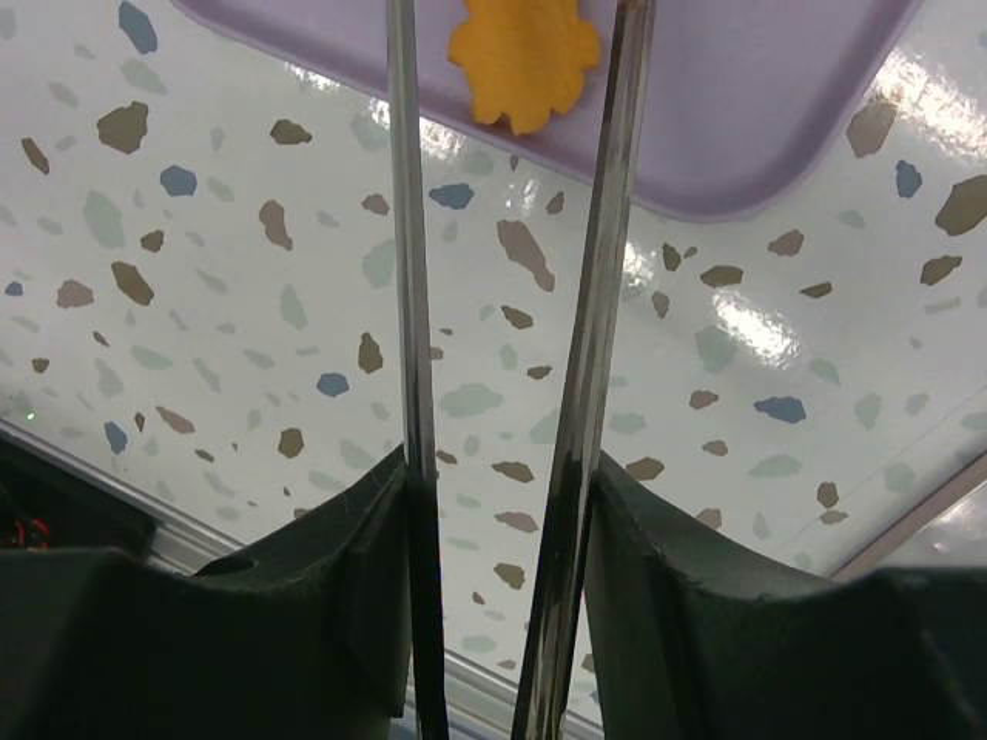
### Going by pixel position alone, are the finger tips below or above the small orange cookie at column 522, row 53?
below

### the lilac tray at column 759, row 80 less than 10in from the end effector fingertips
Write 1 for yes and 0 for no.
1

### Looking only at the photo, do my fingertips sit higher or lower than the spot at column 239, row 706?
higher

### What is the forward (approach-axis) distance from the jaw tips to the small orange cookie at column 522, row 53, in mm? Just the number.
101

